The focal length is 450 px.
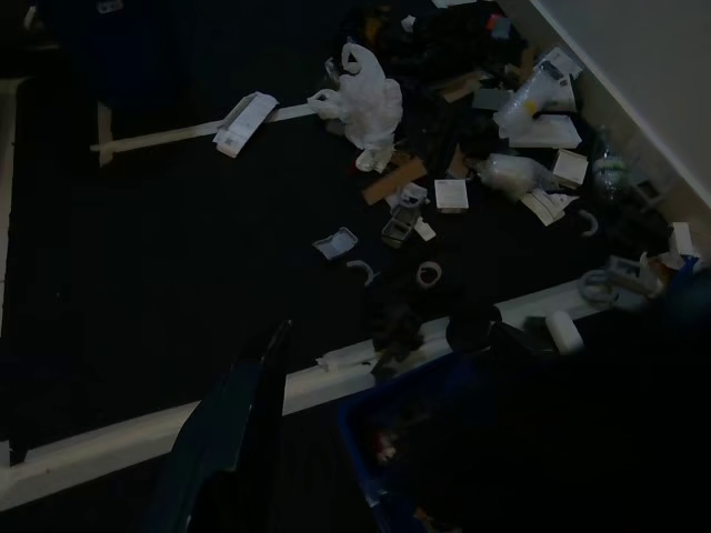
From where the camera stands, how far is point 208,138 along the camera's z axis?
0.781m

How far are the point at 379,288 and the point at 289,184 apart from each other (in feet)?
0.783

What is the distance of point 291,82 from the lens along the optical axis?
85.7 cm

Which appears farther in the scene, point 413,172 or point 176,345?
point 413,172

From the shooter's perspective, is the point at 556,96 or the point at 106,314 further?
the point at 556,96

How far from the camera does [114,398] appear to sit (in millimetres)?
555

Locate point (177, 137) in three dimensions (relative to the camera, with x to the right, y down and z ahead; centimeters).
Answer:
(-32.0, -22.0, 78.0)

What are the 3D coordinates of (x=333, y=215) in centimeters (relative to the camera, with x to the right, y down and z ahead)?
(-4.3, -7.4, 70.3)

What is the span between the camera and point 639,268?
63.4 centimetres

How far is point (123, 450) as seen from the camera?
1.726 ft

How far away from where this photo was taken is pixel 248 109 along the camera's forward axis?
0.797m

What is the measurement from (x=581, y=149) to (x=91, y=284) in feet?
2.653

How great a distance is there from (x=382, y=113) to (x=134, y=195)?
419mm

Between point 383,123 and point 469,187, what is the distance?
0.572ft

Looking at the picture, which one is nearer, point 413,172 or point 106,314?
point 106,314

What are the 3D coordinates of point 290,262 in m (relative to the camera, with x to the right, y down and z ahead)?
(-0.103, -0.002, 0.656)

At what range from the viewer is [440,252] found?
67.0 cm

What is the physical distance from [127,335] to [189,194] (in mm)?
242

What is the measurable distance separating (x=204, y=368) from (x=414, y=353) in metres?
0.272

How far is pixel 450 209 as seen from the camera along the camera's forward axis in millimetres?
698

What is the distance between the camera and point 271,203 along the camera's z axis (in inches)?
27.98
